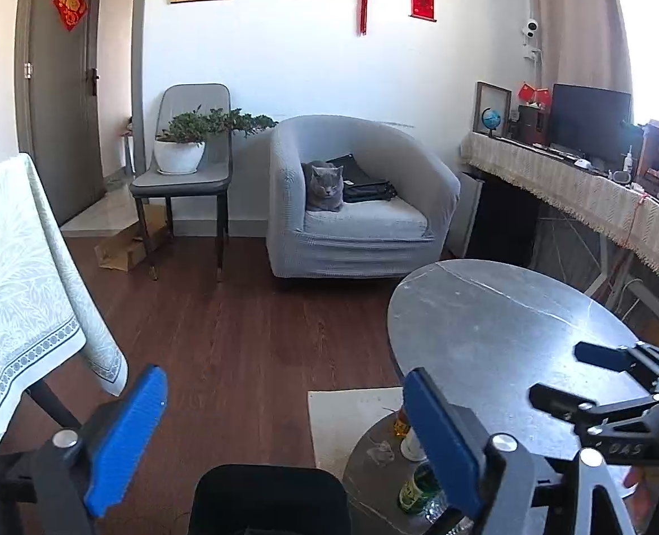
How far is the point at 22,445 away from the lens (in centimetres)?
55.8

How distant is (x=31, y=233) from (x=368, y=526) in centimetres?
71.4

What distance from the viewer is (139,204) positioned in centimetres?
125.3

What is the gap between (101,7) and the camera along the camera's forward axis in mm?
1685

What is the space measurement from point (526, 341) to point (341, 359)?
2.451 ft

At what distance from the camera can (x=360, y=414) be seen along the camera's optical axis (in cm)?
89.8

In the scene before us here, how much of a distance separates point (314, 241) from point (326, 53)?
99.7 centimetres

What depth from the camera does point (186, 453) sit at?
27.80 inches

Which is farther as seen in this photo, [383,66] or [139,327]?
[383,66]

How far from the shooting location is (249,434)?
2.610ft

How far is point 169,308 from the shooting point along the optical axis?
1.22m

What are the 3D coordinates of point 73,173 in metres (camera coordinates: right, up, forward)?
(-1.816, 0.707, 1.928)

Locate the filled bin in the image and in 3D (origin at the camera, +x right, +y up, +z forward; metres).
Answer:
[267, 534], at (-0.107, -0.551, 0.548)

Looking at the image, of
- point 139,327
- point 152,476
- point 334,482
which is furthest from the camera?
point 139,327

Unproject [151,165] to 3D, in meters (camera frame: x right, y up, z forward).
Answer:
(-0.813, 0.484, 1.404)

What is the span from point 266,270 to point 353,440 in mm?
924

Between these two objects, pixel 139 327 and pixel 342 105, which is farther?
pixel 342 105

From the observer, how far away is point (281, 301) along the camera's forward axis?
1.35 meters
